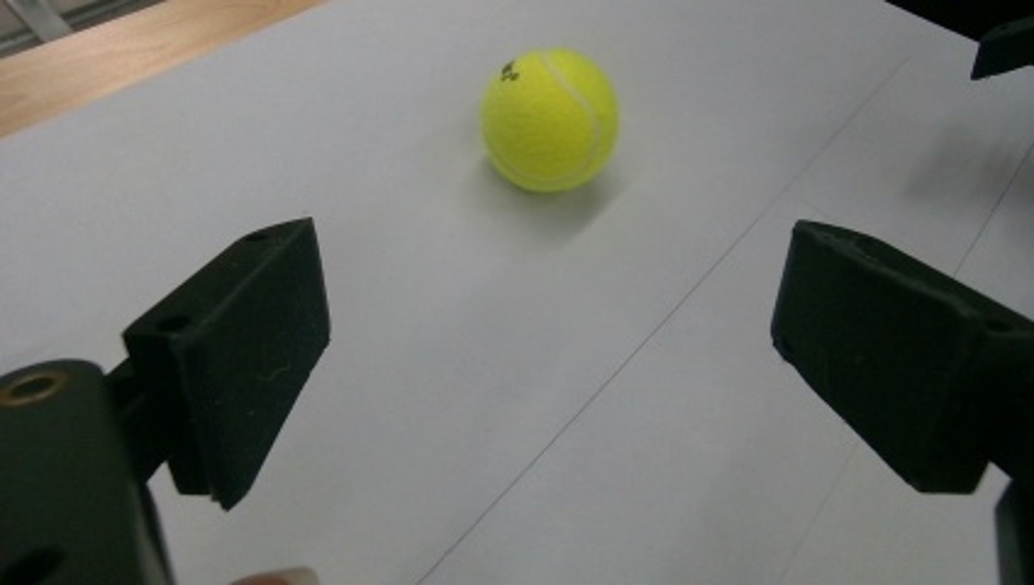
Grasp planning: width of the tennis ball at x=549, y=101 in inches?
2.4
